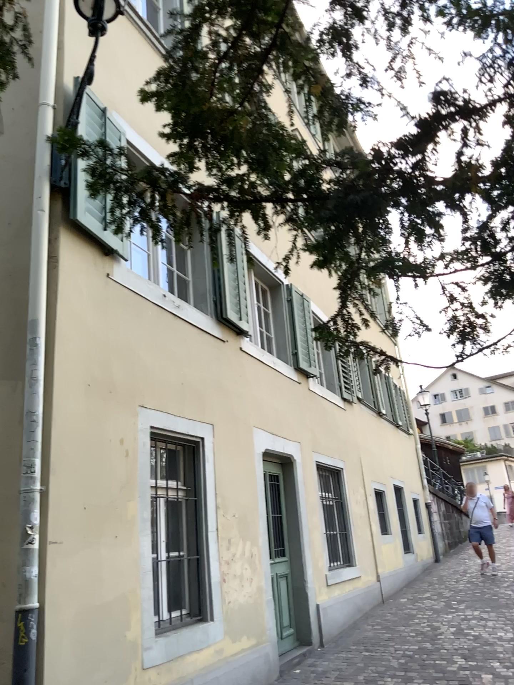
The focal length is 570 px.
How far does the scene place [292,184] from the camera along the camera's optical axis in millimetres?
1716

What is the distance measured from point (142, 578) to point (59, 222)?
2.45 meters

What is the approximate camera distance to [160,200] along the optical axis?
1838 mm

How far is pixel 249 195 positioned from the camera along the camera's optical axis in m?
1.82

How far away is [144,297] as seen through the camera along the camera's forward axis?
15.2 ft

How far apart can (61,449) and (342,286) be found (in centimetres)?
220

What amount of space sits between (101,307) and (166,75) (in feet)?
8.30

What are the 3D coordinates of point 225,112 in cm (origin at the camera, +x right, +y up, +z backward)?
(-12, 83, -206)

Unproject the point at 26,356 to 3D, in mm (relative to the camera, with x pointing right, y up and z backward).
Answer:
(-1415, -93, -3490)

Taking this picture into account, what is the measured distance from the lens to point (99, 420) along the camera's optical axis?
12.5 feet

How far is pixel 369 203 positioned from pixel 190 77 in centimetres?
124

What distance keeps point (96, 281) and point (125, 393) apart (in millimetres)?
837

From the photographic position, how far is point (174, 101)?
1.82m

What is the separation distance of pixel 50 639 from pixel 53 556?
1.36ft

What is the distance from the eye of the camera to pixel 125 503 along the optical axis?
12.8ft

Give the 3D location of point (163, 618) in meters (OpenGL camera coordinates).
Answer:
(-0.68, -2.01, -4.12)

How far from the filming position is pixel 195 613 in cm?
454

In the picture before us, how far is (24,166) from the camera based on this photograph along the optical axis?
3.84 metres
